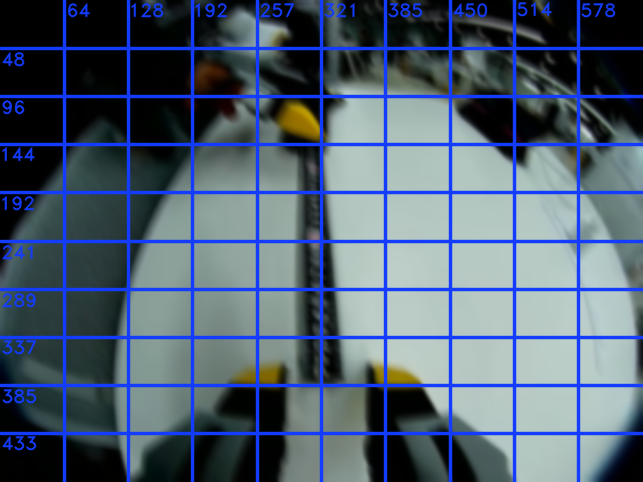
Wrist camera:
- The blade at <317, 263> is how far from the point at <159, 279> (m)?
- 0.149 m
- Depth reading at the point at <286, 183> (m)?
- 0.224 m
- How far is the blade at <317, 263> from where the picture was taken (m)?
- 0.158 m
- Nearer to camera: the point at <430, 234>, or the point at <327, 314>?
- The point at <327, 314>
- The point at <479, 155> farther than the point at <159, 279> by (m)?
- 0.113 m
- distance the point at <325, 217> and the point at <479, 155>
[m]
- 0.300 m
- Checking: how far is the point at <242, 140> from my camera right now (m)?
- 0.296 m
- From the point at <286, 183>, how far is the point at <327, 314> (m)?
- 0.146 m
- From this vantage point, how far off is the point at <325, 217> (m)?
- 0.186 m
